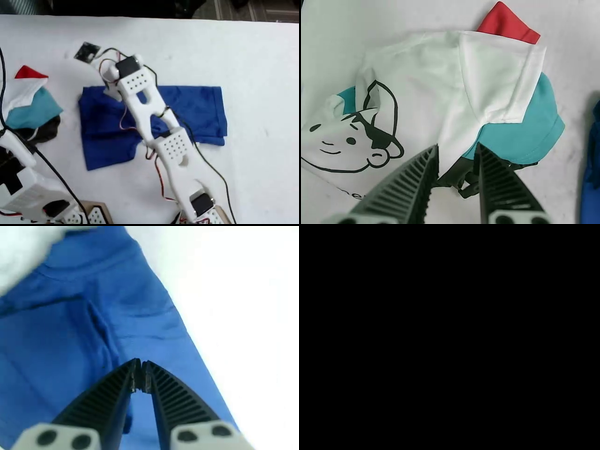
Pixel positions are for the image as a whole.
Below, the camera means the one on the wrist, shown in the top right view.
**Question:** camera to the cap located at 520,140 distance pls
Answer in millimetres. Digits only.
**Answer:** 209

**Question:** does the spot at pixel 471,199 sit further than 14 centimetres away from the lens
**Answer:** Yes.

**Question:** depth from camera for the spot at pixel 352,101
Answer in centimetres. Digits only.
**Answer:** 30.3

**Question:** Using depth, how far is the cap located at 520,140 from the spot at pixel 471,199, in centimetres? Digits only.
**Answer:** 12.3

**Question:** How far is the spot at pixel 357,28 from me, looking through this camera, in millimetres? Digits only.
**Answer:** 322

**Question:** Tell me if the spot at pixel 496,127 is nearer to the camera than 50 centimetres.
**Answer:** Yes.

